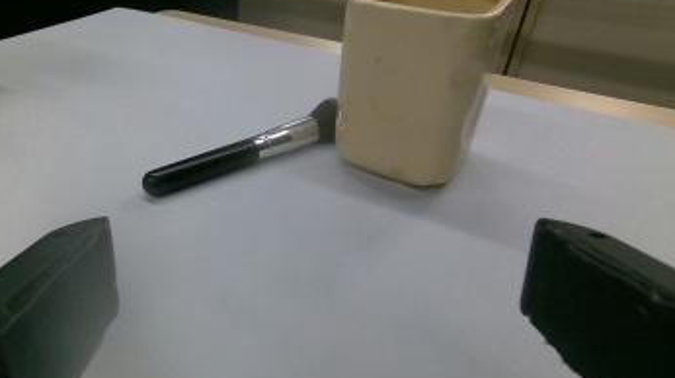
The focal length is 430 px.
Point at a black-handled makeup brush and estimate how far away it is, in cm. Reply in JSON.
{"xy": [307, 131], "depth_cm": 30.7}
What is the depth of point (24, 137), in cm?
33.3
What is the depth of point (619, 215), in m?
0.253
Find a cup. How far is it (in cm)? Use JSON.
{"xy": [426, 30], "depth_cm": 21.5}
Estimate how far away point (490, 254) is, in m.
0.228
